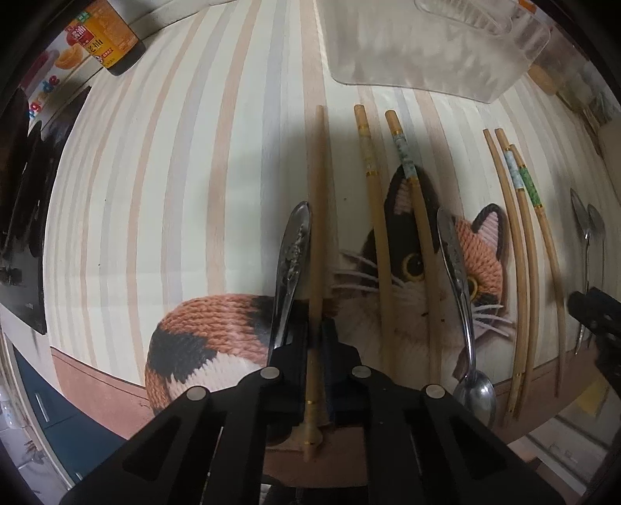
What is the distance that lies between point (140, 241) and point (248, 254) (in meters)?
0.091

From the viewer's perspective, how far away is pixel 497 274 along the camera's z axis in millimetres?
123

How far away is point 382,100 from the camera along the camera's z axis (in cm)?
13.4

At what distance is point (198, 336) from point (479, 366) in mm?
186

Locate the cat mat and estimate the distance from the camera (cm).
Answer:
(217, 334), 13.3 cm

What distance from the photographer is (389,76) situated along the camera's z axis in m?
0.123

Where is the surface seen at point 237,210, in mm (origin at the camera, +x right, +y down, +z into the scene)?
(-45, -33, 137)

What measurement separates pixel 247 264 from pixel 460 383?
0.157 meters

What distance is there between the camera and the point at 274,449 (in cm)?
12.7

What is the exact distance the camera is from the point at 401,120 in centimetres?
13.3

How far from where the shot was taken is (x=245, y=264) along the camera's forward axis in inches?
5.31

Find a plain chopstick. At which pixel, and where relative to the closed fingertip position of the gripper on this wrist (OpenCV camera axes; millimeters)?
(316, 233), offset (3, -52, 2)

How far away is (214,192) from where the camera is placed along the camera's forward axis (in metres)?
0.139

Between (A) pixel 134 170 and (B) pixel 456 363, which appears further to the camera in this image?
(A) pixel 134 170

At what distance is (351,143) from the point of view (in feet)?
0.440

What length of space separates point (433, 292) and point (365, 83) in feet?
0.498

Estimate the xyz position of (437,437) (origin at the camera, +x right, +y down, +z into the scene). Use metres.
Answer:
(0.035, 0.048, 0.046)
